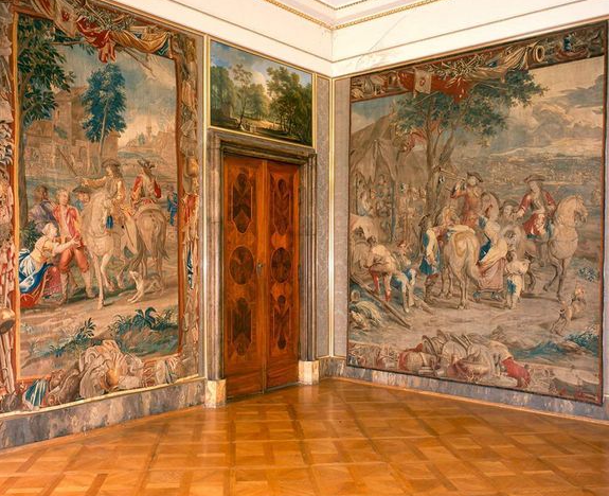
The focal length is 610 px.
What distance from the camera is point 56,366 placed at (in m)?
5.23

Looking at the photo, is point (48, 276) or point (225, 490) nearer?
point (225, 490)

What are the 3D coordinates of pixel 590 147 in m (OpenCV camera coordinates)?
(2.84, -1.00, 6.02)

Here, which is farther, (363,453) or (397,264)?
(397,264)

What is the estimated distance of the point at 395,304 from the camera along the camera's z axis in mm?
7453

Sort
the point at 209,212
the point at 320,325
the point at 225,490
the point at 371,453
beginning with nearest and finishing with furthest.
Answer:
the point at 225,490 → the point at 371,453 → the point at 209,212 → the point at 320,325

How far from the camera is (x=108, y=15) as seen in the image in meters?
5.58

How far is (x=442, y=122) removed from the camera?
707 cm

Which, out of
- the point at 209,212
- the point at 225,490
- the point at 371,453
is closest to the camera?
the point at 225,490

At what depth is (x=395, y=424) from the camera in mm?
5854

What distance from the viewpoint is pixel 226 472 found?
4540 millimetres

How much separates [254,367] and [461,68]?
4197 mm

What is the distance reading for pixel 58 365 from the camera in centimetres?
525

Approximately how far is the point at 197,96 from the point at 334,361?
3.82 meters

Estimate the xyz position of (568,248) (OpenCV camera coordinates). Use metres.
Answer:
(2.67, 0.00, 6.16)

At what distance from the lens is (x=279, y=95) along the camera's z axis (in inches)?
290

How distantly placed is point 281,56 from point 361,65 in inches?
43.8

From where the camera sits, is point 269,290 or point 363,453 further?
point 269,290

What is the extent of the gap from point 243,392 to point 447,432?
2426 millimetres

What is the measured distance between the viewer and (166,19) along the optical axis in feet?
19.8

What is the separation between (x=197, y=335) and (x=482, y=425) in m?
2.98

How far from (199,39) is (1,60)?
218cm

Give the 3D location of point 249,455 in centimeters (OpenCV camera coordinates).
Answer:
(-44, 167, 494)
